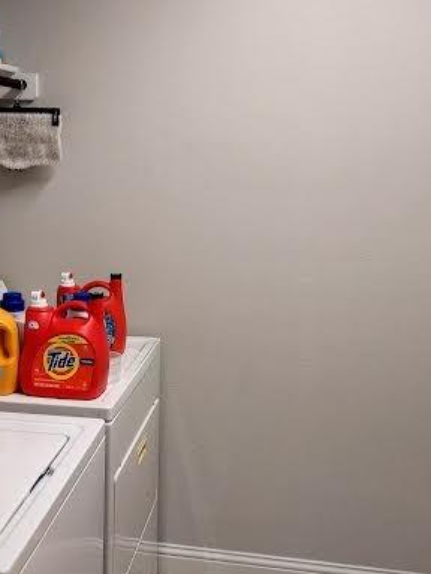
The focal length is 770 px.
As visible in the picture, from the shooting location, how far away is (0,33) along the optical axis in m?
2.41

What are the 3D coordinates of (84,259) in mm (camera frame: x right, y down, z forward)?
(-434, -92, 2519)

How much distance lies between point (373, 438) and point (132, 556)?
86 cm

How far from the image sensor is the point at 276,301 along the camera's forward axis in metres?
2.49

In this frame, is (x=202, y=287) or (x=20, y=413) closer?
(x=20, y=413)

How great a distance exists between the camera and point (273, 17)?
2.34 metres

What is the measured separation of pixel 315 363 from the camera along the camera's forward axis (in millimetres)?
2507

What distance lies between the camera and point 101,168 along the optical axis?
2463 millimetres

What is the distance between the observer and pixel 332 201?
2.41m

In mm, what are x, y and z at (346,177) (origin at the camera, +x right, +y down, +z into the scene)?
(402, -341, 2398)

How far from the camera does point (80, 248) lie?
2.52 metres

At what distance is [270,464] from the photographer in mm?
2577

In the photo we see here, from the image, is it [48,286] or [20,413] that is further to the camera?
[48,286]

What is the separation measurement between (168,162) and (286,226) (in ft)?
1.40

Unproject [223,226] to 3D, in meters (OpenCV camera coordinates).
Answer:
(0.02, -0.19, 2.46)

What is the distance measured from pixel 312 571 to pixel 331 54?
5.48 feet

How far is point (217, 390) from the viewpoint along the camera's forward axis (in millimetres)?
2550

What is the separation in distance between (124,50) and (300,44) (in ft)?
1.79

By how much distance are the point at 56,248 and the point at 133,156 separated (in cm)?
40

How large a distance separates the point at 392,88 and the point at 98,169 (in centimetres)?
95

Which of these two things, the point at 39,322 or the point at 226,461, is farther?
the point at 226,461
